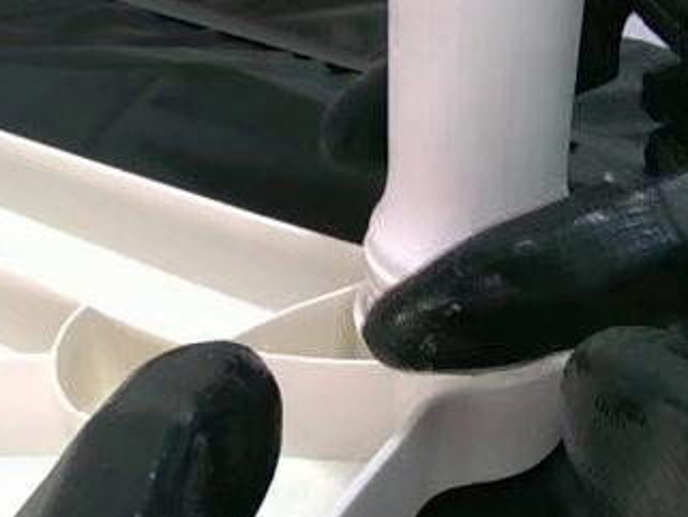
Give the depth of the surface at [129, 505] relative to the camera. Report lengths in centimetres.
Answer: ~6.4cm.
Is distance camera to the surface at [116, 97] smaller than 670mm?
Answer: Yes.
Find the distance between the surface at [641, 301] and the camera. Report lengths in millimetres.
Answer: ~133mm.
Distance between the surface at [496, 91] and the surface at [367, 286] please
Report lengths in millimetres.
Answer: ~50mm.
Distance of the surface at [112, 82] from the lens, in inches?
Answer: ~15.1in.
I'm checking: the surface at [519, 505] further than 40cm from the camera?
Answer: No.
